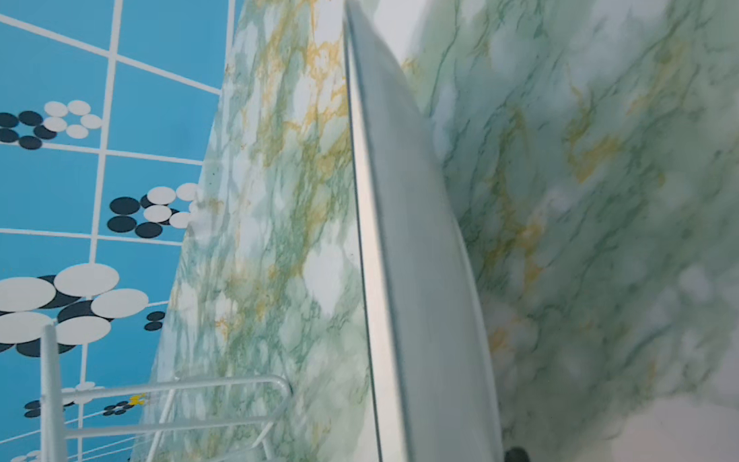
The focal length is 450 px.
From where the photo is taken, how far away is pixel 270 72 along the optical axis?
329 millimetres

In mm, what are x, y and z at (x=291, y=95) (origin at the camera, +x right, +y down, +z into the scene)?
(-45, -81, 301)

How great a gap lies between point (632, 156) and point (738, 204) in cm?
2.9

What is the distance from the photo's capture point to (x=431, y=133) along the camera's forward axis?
0.601ft

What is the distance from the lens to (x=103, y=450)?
88.4 cm

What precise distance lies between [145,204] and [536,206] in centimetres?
49.6

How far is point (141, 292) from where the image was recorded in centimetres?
64.3

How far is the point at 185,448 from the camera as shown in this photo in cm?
54.7

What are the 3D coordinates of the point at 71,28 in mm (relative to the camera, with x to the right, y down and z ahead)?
(-219, -146, 403)

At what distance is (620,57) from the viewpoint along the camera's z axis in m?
0.114

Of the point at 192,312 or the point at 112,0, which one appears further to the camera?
the point at 192,312

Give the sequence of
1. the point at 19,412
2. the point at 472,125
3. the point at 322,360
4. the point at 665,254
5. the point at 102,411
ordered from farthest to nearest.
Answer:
1. the point at 102,411
2. the point at 19,412
3. the point at 322,360
4. the point at 472,125
5. the point at 665,254

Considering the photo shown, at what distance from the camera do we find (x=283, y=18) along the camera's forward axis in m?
0.309

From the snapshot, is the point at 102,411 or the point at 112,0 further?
the point at 102,411

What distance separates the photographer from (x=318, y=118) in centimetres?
27.2

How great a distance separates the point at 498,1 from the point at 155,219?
0.497 m

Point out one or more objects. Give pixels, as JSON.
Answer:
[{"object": "green-rimmed plate", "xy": [423, 281]}]

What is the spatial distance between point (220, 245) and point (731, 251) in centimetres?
39.5
